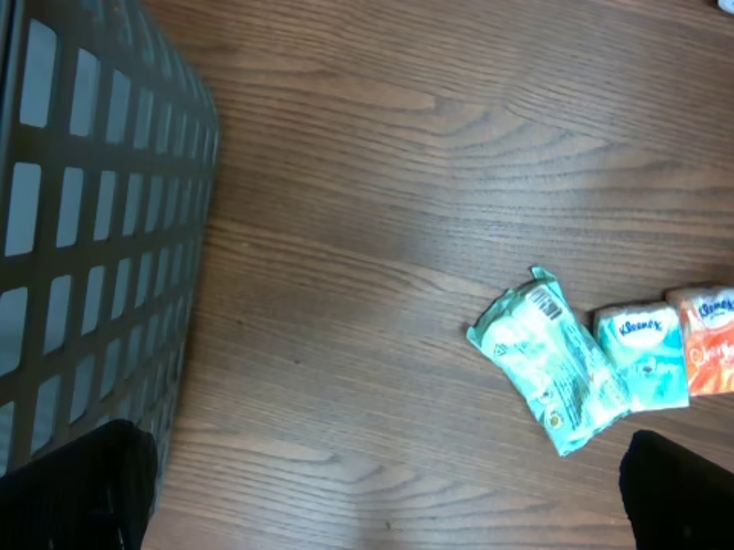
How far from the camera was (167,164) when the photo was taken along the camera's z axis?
0.245 m

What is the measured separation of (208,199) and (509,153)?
220 millimetres

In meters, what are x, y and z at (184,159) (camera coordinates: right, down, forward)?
(-0.100, -0.063, 0.276)

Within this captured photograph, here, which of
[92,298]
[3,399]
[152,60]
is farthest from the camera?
[152,60]

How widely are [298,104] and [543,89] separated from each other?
0.177 meters

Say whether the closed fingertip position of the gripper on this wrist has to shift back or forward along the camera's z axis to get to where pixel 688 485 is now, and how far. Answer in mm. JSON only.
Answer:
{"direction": "back", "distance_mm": 21}

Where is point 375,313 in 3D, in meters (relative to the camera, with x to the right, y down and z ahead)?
(0.007, 0.030, 0.380)

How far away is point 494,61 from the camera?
0.352m

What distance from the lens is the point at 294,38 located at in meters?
0.355

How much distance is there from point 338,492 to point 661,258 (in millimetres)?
311

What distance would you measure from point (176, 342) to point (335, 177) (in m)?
0.159

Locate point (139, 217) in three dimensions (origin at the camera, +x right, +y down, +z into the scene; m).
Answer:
(-0.098, -0.025, 0.217)

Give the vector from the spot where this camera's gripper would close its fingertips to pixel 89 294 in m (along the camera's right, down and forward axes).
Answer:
(-0.100, -0.027, 0.083)

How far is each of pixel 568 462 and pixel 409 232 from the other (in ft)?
0.734

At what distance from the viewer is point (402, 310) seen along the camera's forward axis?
379 millimetres

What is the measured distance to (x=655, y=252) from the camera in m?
0.364

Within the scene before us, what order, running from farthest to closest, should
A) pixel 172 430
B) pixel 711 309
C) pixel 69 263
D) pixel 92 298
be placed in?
pixel 172 430, pixel 711 309, pixel 92 298, pixel 69 263

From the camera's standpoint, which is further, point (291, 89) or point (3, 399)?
point (291, 89)

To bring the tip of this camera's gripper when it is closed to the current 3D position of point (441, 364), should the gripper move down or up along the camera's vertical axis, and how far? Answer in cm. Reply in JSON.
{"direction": "down", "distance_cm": 3.5}

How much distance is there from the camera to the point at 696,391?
349 mm

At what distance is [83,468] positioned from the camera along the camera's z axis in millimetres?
79

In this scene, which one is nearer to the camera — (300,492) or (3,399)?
(3,399)

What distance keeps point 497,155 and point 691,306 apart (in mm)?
175

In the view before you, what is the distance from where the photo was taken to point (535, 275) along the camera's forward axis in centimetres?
36.7

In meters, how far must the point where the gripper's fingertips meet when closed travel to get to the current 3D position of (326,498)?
0.344

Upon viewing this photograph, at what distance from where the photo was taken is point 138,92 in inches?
7.62

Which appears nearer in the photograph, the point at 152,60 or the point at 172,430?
the point at 152,60
